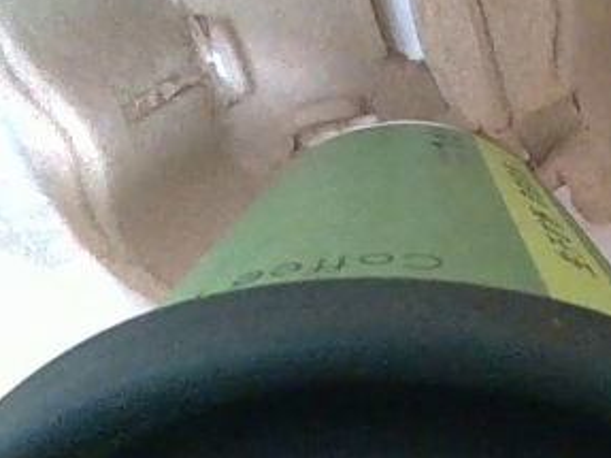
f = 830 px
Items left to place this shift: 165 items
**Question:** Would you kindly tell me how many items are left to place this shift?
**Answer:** 165 items

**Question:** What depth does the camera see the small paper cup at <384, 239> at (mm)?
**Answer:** It's roughly 80 millimetres from the lens.

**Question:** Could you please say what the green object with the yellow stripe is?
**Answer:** A paper coffee cup

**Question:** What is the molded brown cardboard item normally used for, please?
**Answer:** Holding and carrying drinks

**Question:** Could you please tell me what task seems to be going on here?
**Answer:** A coffee cup seems to be being handled at a cardboard carrier.

